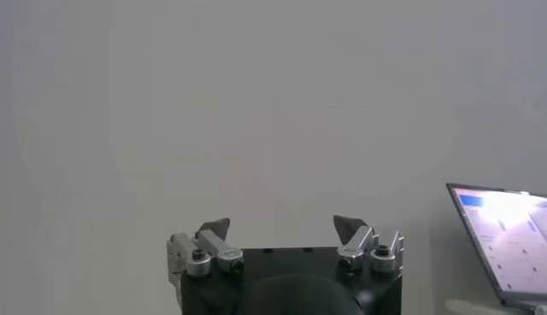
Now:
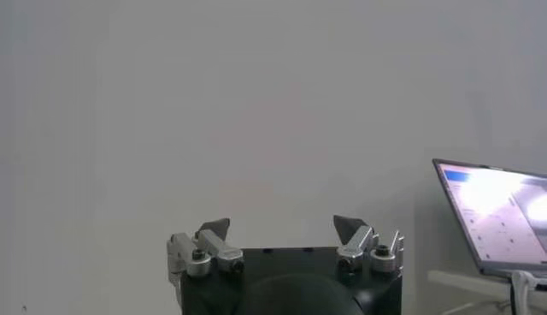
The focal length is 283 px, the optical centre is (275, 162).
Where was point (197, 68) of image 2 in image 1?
[211, 100]
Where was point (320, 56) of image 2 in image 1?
[331, 85]
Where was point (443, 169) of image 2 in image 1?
[458, 193]
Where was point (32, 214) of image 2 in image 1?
[54, 243]
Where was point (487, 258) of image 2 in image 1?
[508, 288]
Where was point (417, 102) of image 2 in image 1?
[428, 126]
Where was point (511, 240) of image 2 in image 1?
[534, 269]
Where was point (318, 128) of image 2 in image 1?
[329, 155]
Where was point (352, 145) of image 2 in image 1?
[364, 170]
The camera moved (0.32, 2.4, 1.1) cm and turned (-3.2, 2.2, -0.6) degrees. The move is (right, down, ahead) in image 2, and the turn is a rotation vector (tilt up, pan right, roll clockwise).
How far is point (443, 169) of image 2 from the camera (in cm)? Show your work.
Match in image 1: (458, 193)
Lens distortion: small
Corrected for the turn = (458, 193) rotated by (3.2, -2.2, 0.6) degrees = (442, 178)
Disparity in y = 178 - 169 = 9 px, too small to triangulate
Estimated depth ≈ 63.3 cm
